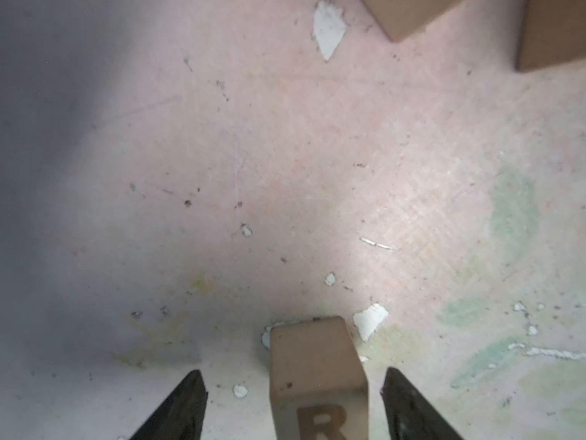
How far should you strafe to line up with the wood block at [318, 375]?
Answer: Roughly 7 mm right for the wood block at [318, 375].
